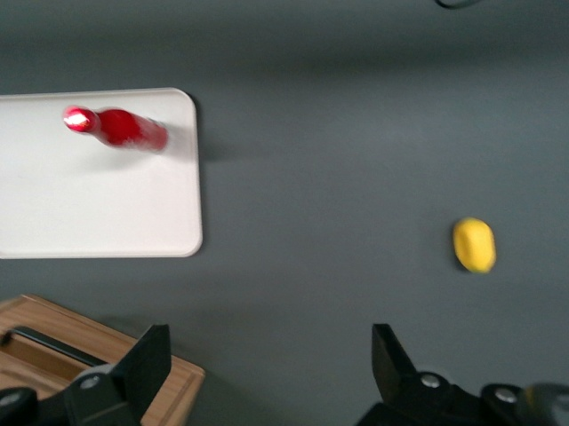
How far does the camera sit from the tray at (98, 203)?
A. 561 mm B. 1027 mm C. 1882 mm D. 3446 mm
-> A
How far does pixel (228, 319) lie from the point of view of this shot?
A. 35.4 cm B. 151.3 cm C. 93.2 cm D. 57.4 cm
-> D
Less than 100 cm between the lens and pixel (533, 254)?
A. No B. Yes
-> B
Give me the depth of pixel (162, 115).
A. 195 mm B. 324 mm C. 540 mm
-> C
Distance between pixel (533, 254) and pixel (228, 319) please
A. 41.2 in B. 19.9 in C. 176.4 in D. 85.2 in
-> B
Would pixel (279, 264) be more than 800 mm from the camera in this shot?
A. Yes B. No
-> B
